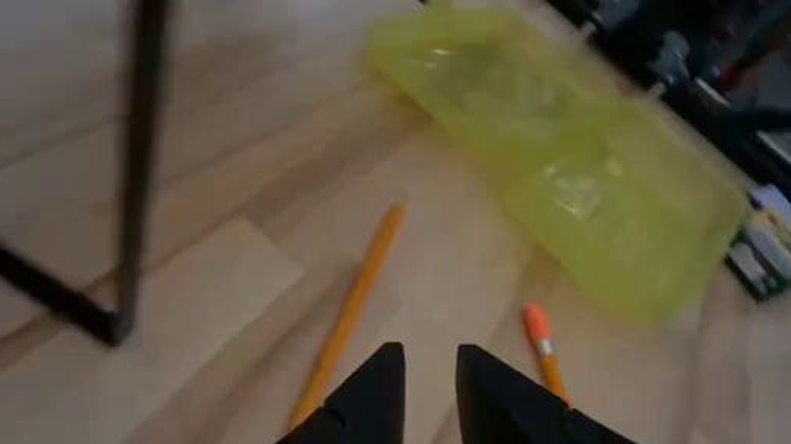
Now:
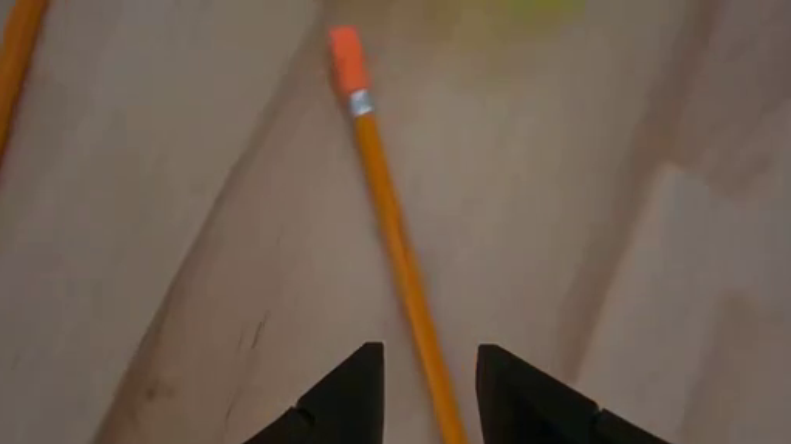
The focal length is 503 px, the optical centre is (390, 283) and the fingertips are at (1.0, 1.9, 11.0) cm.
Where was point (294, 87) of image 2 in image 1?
[504, 329]
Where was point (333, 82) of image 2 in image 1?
[527, 332]
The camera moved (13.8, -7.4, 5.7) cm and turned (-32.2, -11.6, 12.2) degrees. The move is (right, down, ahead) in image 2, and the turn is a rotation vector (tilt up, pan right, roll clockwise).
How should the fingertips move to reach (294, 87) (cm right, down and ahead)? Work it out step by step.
Match in image 1: (504, 329)
Lens distortion: small
Without the rotation = (504, 329) rotated by (32.2, 11.6, -12.2) degrees = (619, -26)
Parallax in x = 619 - 294 = 325 px
Pixels from centre = 619 - 390 = 229 px
Depth = (focal length × move right - pixels from centre × move ahead) / parallax = (503 × 13.8 - 229 × 5.7) / 325 = (6941.4 - 1305.3) / 325 = 5636.1 / 325 = 17.3 cm
Right of the camera = (x - centre x) × depth / focal length = (294 - 390) × 17.3 / 503 = -3.3 cm
Down from the camera = (y - centre y) × depth / focal length = (87 - 283) × 17.3 / 503 = -6.7 cm
From the fingertips = (right, down, depth) - fingertips = (-3.3, -6.7, 17.3) - (1.0, 1.9, 11.0) = (-4.3, -8.6, 6.3) cm
Is that point where the fingertips would close? no
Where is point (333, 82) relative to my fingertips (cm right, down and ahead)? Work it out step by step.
Match in image 1: (527, 332)
Lens distortion: small
Without the rotation = (527, 332) rotated by (32.2, 11.6, -12.2) degrees = (649, -31)
Parallax in x = 649 - 333 = 316 px
Pixels from centre = 649 - 390 = 259 px
Depth = (focal length × move right - pixels from centre × move ahead) / parallax = (503 × 13.8 - 259 × 5.7) / 316 = (6941.4 - 1476.3) / 316 = 5465.1 / 316 = 17.3 cm
Right of the camera = (x - centre x) × depth / focal length = (333 - 390) × 17.3 / 503 = -2.0 cm
Down from the camera = (y - centre y) × depth / focal length = (82 - 283) × 17.3 / 503 = -6.9 cm
From the fingertips = (right, down, depth) - fingertips = (-2.0, -6.9, 17.3) - (1.0, 1.9, 11.0) = (-3.0, -8.8, 6.3) cm
Is that point where the fingertips would close? no
